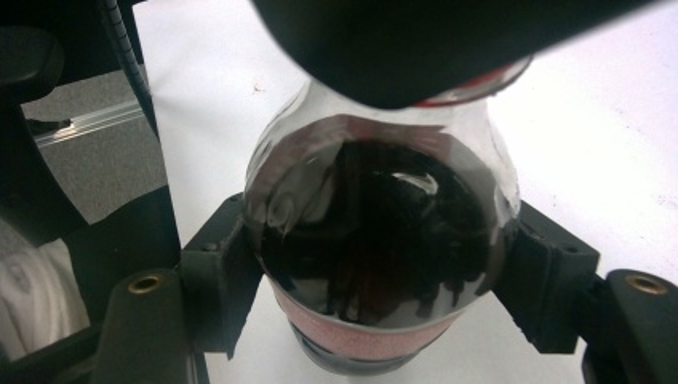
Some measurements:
In camera coordinates, the spot at pixel (379, 264) has a depth of 3 inches.
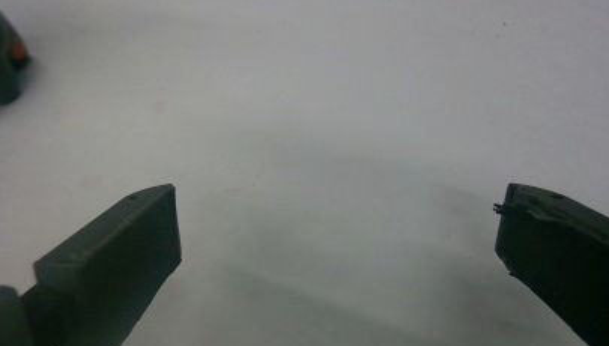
In camera coordinates, the spot at pixel (379, 167) has a depth of 5 inches.
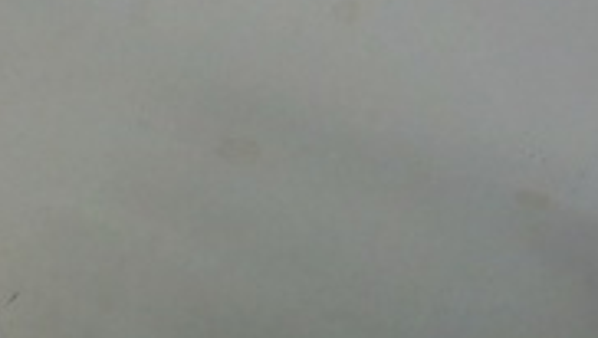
In camera coordinates, the spot at pixel (188, 264) has a depth of 5 inches.
